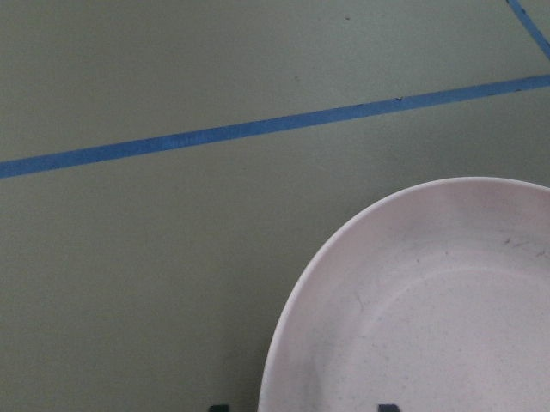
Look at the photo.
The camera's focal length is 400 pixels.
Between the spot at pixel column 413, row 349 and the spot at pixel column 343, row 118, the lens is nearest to the spot at pixel column 413, row 349.
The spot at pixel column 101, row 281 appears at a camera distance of 18.6 cm.
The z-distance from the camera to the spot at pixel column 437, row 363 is 18.0 cm.
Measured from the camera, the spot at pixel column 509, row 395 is 17.7 cm away.
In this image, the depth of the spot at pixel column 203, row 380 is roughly 17.3 cm.
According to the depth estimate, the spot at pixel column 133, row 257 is 19.3 cm from the camera.
